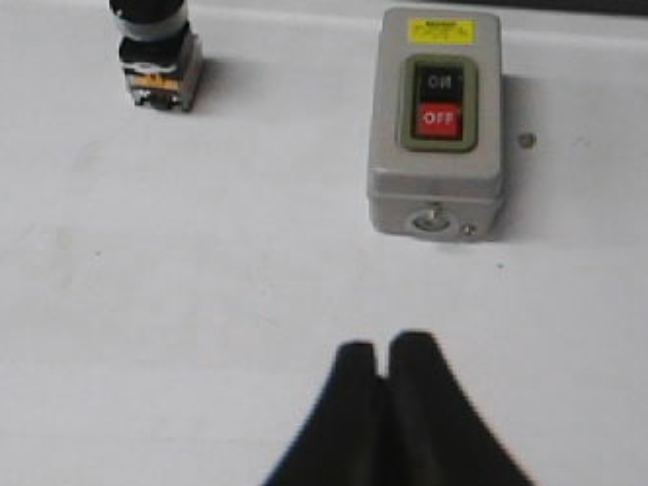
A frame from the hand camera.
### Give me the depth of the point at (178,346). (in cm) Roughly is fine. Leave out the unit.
42

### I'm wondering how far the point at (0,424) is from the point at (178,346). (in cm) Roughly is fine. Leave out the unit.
7

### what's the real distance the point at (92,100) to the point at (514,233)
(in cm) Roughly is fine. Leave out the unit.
22

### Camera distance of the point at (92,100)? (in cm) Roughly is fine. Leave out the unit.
49

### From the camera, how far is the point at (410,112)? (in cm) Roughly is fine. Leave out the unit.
41

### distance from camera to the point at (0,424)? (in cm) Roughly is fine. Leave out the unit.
40

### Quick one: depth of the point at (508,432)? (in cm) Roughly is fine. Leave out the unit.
39

